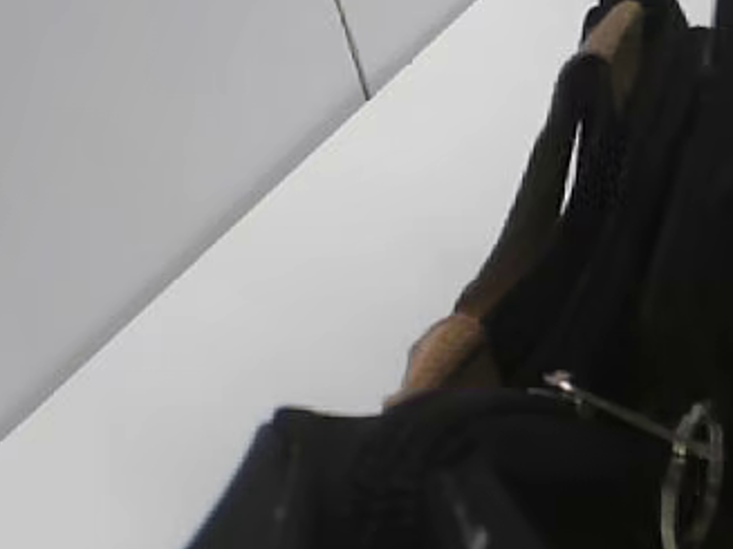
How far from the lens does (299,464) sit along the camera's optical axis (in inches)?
4.19

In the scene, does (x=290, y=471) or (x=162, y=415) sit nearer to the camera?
(x=290, y=471)

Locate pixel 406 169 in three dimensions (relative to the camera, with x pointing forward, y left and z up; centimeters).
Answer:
(54.5, -2.0, 5.3)

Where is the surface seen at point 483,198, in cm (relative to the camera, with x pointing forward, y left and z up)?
(51.6, -5.5, 3.6)

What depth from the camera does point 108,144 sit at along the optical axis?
19.73 inches

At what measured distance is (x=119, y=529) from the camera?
44.1cm

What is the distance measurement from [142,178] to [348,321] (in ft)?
0.407

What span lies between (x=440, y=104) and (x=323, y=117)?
0.065 meters

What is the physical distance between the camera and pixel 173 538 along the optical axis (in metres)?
0.432

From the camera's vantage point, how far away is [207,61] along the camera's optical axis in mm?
524

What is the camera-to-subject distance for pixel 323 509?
0.341 feet

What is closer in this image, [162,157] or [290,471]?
[290,471]

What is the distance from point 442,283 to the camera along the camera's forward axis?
48.7cm

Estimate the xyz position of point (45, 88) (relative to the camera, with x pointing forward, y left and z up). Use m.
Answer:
(0.466, 0.137, 0.080)

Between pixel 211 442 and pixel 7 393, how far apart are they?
0.362 ft

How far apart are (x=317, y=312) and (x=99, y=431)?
0.353 ft

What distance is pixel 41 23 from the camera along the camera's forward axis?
0.452 meters

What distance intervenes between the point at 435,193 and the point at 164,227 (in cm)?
13.5

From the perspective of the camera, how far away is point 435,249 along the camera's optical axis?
0.502m

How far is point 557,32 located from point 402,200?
0.136 meters
